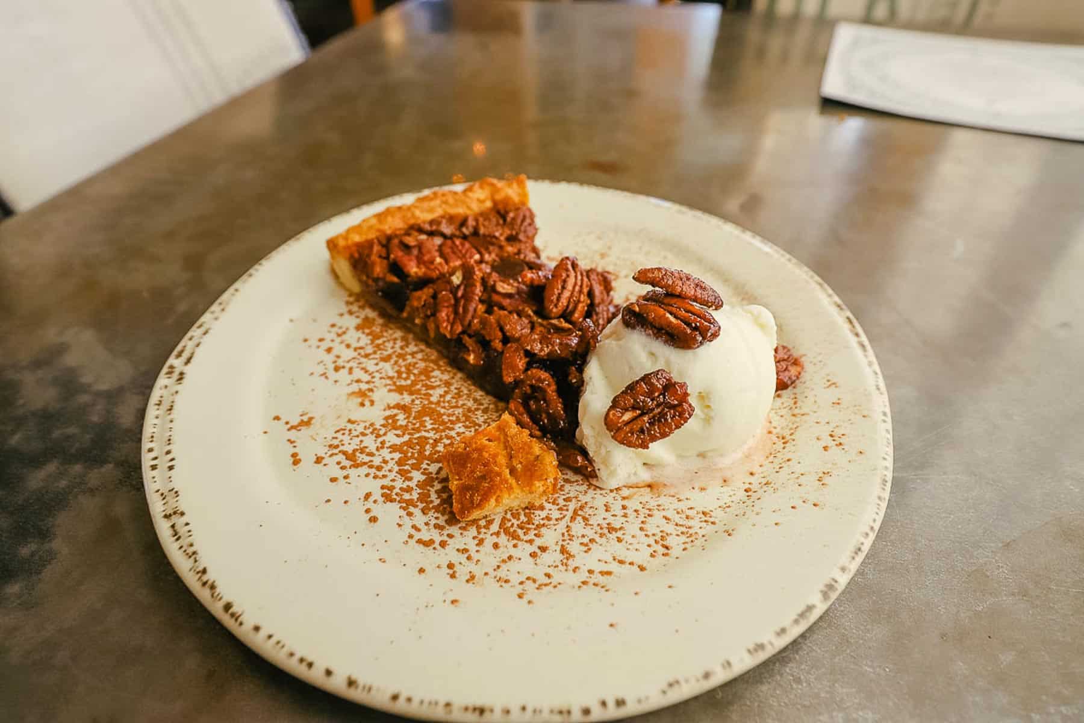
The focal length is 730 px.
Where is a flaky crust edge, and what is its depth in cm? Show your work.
Location: (423, 214)
Edge pixels: (330, 253), (525, 179)
Apparent size = √((525 − 330)² + (253 − 179)²) = 209 px
True size ≈ 8.1 cm
Distance from the camera = focal length × true size / apparent size = 730 × 8.1 / 209 = 28.3 cm
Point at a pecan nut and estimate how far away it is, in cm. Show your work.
Location: (671, 320)
Edge pixels: (622, 309), (718, 332)
Apparent size = √((718 − 622)² + (332 − 309)²) = 99 px
True size ≈ 2.7 cm
Distance from the camera = focal length × true size / apparent size = 730 × 2.7 / 99 = 19.9 cm
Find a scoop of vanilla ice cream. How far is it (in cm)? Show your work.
Location: (711, 393)
Edge pixels: (579, 441), (774, 348)
Apparent size = √((774 − 579)² + (441 − 348)²) = 216 px
True size ≈ 6.2 cm
Distance from the camera = focal length × true size / apparent size = 730 × 6.2 / 216 = 21.0 cm
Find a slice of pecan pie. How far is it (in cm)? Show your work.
Location: (486, 297)
Edge pixels: (384, 210), (590, 469)
Apparent size = √((590 − 384)² + (469 − 210)²) = 331 px
True size ≈ 11.4 cm
Distance from the camera = focal length × true size / apparent size = 730 × 11.4 / 331 = 25.1 cm
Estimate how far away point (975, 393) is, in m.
0.250
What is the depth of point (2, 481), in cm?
21.2
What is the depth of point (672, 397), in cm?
20.2
